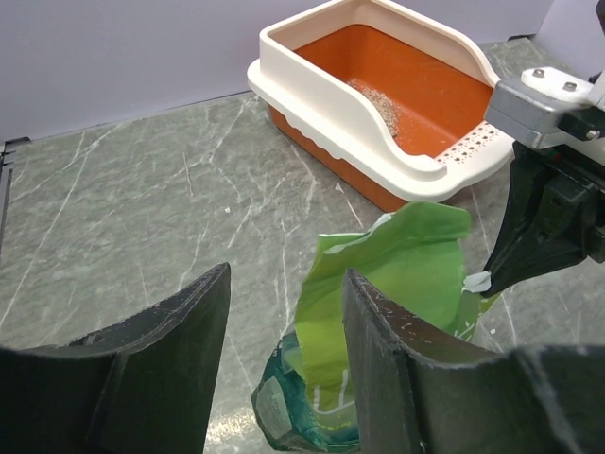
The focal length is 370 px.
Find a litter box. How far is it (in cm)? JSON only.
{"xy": [345, 56], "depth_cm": 70.5}
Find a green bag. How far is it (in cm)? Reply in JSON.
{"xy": [408, 254], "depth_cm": 22.7}
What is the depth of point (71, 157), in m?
0.64
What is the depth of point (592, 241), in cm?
25.9
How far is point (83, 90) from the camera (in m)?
0.64
